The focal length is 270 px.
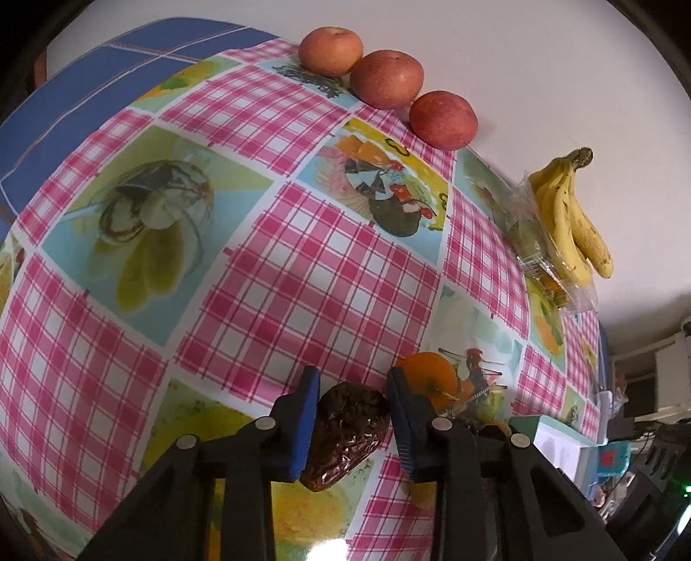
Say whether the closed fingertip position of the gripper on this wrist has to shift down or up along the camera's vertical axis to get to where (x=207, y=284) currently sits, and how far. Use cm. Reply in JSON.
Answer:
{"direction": "up", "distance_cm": 4.4}

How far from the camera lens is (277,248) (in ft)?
0.453

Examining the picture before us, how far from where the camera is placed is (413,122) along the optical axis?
234 millimetres

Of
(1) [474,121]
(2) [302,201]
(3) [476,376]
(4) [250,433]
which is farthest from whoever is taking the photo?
(1) [474,121]

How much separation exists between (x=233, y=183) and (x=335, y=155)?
0.080 metres

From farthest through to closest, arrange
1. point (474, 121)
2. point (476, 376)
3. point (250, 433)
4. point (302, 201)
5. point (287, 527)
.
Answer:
point (474, 121), point (476, 376), point (302, 201), point (287, 527), point (250, 433)

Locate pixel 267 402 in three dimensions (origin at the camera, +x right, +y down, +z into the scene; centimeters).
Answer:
(-3.9, 4.7, 11.5)

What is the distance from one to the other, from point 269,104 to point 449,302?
0.212 metres

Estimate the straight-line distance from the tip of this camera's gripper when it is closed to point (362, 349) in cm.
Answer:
1.8

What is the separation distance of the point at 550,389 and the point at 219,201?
1.141ft

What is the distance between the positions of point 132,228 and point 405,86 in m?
0.269

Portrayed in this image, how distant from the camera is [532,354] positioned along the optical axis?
21.7cm

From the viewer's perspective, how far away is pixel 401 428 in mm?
85

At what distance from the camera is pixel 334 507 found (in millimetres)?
111

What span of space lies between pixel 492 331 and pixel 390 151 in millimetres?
177

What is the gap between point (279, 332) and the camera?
127mm

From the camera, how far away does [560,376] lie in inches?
9.35

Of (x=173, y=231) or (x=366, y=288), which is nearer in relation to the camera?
(x=173, y=231)

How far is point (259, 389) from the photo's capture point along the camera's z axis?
11.5 cm

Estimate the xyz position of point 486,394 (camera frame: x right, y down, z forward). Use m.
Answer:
(0.107, 0.071, 0.180)

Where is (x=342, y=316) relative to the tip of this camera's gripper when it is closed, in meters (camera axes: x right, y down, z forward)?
(-0.004, -0.028, 0.014)

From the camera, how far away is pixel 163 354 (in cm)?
9.9

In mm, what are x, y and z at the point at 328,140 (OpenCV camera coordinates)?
(-16, -124, 175)

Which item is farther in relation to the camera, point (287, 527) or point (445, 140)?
point (445, 140)

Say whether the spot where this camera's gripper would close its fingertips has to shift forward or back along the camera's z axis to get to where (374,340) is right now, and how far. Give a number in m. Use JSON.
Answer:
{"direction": "forward", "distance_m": 0.019}

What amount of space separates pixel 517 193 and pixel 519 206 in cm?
2.6

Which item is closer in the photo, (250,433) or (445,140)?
(250,433)
